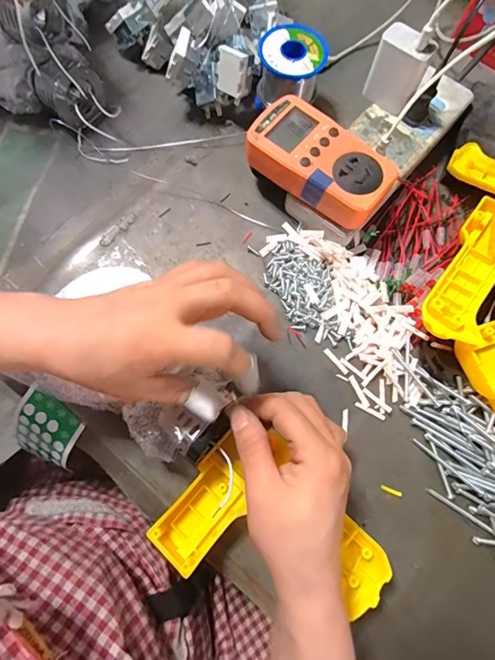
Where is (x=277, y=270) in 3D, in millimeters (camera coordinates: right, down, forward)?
(28, -57, 341)

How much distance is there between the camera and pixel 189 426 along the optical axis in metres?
0.260

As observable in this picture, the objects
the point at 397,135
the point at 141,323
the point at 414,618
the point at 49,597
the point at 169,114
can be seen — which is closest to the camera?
the point at 141,323

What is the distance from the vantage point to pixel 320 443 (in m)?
0.209

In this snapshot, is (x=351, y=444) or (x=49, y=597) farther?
(x=351, y=444)

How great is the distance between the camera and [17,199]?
35.6 cm

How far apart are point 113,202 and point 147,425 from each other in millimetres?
231

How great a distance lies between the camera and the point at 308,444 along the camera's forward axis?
0.209 meters

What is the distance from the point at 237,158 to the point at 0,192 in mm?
241

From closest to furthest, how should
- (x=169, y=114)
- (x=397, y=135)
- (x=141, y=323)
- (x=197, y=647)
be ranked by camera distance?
(x=141, y=323) < (x=197, y=647) < (x=397, y=135) < (x=169, y=114)

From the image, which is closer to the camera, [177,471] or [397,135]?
[177,471]

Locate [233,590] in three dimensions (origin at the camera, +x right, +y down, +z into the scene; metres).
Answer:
(-0.014, 0.276, 0.380)

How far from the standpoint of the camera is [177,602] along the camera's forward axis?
1.013 feet

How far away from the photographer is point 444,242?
1.164 ft

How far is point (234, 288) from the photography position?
0.196 meters

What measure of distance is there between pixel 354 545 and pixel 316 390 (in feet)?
0.392

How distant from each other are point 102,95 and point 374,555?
1.627 ft

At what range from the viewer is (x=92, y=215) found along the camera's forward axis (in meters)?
0.355

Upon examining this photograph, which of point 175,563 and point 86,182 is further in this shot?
point 86,182

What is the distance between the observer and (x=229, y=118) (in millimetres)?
390

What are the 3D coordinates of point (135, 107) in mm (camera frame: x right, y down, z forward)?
(-124, -246, 397)

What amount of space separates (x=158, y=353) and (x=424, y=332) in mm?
248

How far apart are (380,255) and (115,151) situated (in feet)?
0.961
